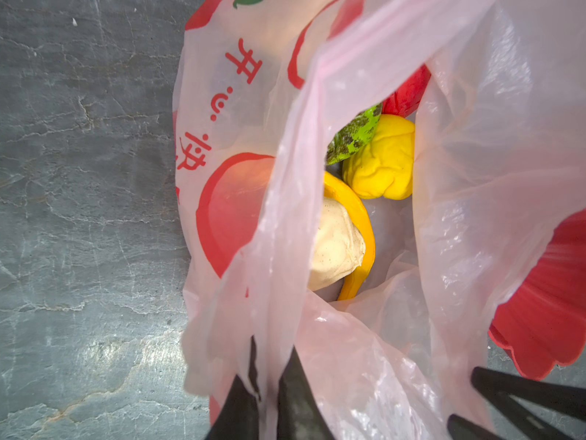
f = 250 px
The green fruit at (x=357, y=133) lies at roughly 7.5 inches from the camera.
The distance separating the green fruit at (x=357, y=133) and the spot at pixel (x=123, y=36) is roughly 7.2 inches.
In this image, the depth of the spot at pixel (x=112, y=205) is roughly 6.4 inches.
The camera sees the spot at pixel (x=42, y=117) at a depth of 5.7 inches.
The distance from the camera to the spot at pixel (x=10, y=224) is 5.5 inches.
